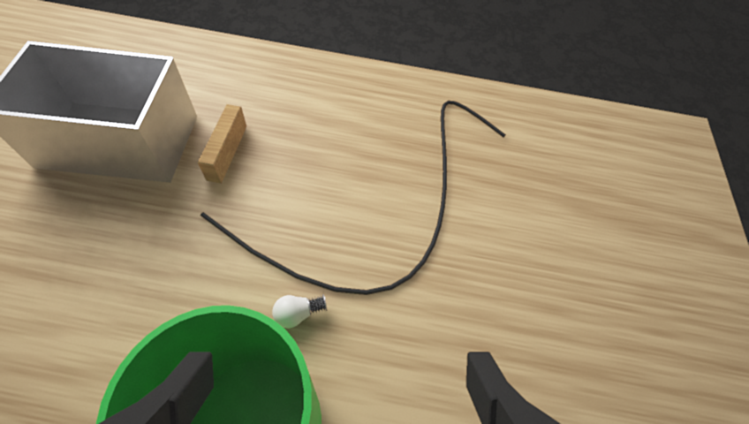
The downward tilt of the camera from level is 59°.
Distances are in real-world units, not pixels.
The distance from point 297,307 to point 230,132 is 15.8 cm.
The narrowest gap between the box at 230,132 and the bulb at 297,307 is 11.6 cm.
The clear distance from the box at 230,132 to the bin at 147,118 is 2.7 cm.
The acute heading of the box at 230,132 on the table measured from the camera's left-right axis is 80°.
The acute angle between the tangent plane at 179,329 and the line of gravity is 0°.
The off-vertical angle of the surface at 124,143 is 0°.
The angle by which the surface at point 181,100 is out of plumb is 0°.
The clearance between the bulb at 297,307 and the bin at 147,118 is 14.1 cm.
